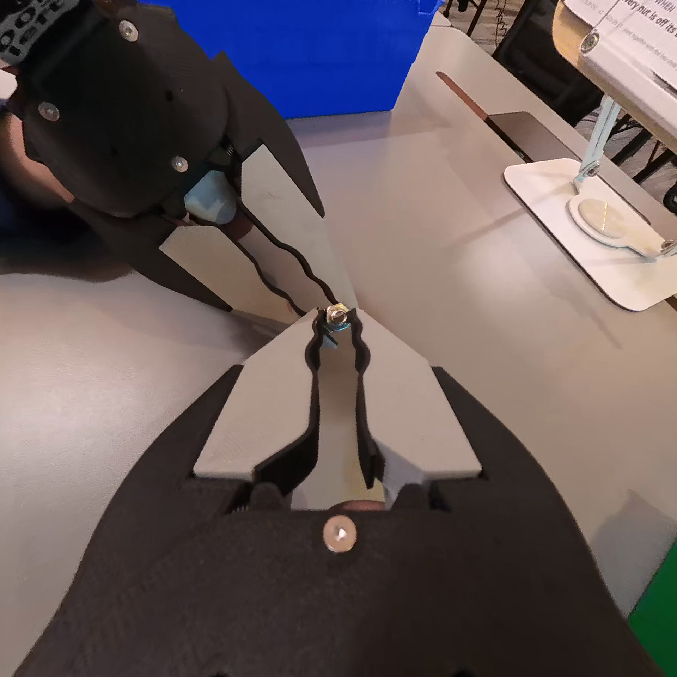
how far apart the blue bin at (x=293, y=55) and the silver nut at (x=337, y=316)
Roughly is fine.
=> 285 millimetres
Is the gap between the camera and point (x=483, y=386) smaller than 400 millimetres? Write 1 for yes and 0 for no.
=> 1
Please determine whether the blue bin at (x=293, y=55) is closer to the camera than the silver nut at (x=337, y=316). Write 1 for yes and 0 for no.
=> 0
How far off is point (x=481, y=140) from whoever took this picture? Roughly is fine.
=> 391 millimetres
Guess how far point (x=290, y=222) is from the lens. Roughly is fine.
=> 138 millimetres
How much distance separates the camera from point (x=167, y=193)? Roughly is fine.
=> 118 millimetres
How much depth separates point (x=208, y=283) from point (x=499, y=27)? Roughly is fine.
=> 2651 millimetres
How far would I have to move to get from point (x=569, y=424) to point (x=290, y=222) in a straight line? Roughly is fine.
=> 254 millimetres
